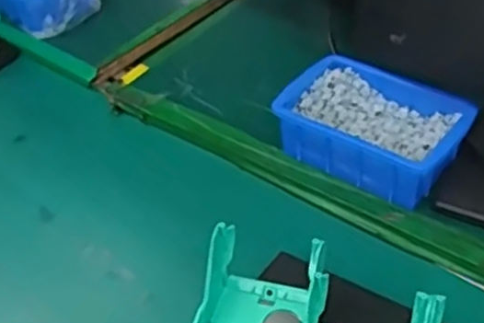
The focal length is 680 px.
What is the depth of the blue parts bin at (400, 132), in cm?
58.0
